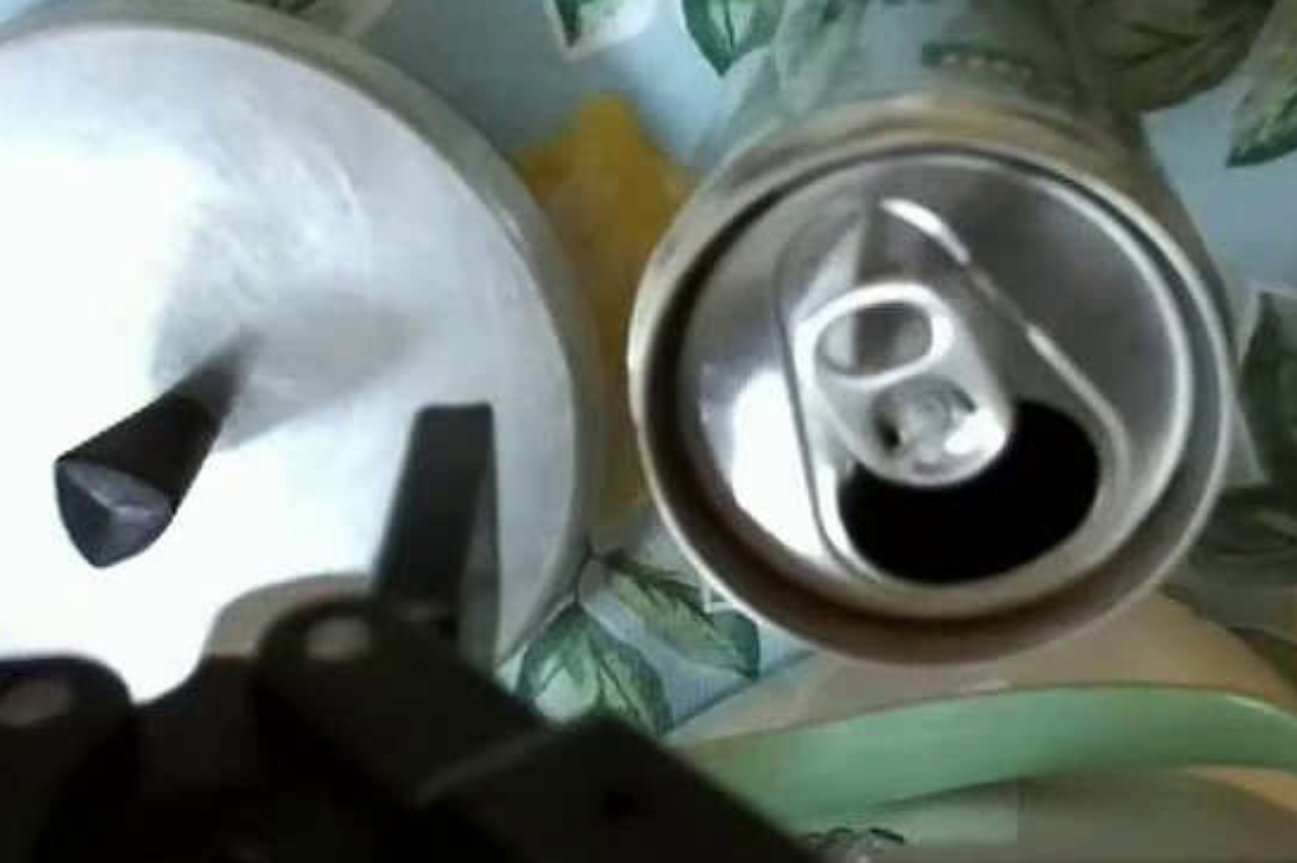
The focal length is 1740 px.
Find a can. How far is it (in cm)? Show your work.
Location: (930, 333)
Edges: (699, 186), (1229, 437)
Size in the image = sqrt((1229 - 699)^2 + (437 - 186)^2) = 586 px
Physical size ≈ 5.8 cm
Depth = focal length * physical size / size in the image = 1740 * 5.8 / 586 = 17.2 cm
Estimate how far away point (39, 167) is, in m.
0.310
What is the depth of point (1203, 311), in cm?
16.9
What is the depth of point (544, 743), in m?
0.097
